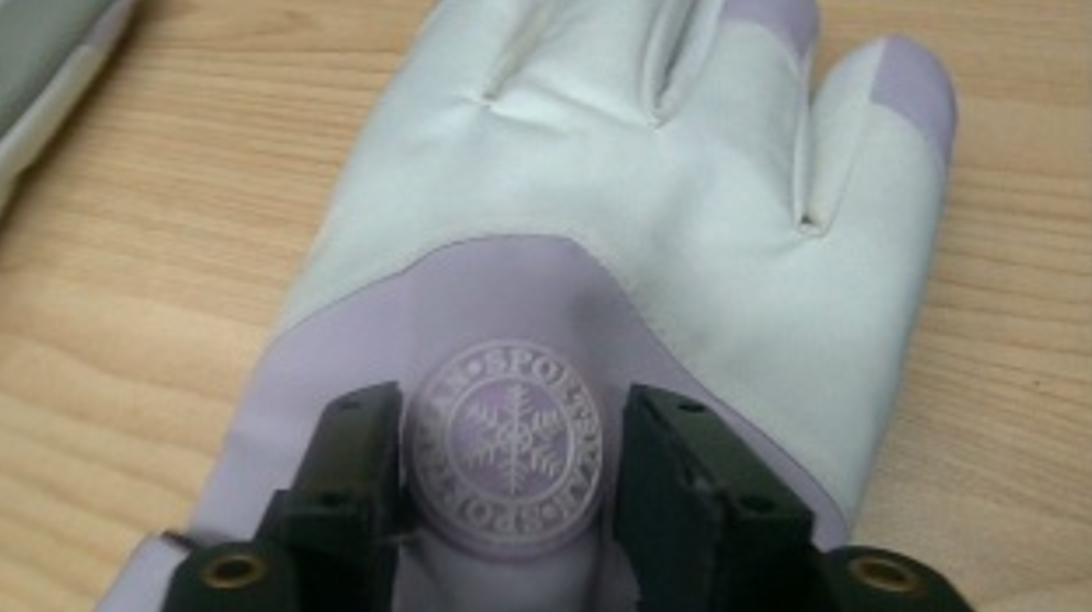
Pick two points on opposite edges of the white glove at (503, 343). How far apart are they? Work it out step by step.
True span ≈ 10.6 cm
Edge pixels: (299, 287), (876, 446)
Span in the image = √((876 - 299)² + (446 - 287)²) = 599 px
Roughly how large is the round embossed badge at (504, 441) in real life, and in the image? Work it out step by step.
True span ≈ 2.8 cm
Edge pixels: (504, 340), (504, 554)
Span in the image = 554 - 340 = 214 px
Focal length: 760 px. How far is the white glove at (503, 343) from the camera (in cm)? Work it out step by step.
Depth = focal length · true span / span in the image = 760 · 10.6 / 599 = 13.4 cm
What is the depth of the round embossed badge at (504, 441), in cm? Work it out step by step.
Depth = focal length · true span / span in the image = 760 · 2.8 / 214 = 9.9 cm
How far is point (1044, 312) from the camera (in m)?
0.146
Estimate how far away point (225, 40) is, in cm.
20.8
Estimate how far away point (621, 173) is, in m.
0.140
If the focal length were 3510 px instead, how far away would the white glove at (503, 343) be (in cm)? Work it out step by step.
Depth = focal length · true span / span in the image = 3510 · 10.6 / 599 = 62.1 cm
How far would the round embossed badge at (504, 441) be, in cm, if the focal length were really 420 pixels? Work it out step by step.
Depth = focal length · true span / span in the image = 420 · 2.8 / 214 = 5.5 cm
